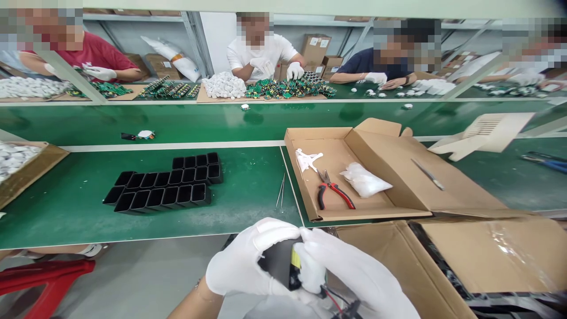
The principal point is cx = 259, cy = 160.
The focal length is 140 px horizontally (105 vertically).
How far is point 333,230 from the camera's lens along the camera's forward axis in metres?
0.406

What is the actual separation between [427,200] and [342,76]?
1101 mm

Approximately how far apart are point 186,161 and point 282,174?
0.293 meters

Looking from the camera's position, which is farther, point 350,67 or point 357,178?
point 350,67

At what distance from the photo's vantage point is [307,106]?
0.984m

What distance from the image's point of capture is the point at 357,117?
4.450 ft

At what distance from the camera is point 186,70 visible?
7.241ft

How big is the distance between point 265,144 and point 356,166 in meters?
0.308

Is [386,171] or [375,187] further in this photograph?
[386,171]

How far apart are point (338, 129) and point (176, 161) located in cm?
64.2

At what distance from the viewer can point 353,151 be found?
51.7cm

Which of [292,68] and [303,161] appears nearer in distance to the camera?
[303,161]

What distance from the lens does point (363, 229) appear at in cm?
36.1

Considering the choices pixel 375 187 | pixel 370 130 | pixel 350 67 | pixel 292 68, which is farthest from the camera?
pixel 350 67

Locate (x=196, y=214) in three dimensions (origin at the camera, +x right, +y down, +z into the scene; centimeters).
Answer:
(-15.9, 18.3, 35.6)

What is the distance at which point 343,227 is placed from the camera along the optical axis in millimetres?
391

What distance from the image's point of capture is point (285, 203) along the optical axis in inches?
14.87

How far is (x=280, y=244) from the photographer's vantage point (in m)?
0.166

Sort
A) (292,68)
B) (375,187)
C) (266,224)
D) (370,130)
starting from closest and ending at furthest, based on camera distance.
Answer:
(266,224) < (375,187) < (370,130) < (292,68)

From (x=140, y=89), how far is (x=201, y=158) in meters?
0.847

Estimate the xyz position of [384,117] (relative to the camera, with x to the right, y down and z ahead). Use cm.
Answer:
(111.5, -50.8, 124.7)

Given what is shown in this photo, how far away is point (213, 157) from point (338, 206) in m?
0.391

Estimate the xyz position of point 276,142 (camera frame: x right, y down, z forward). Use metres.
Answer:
(0.070, -0.091, 0.549)
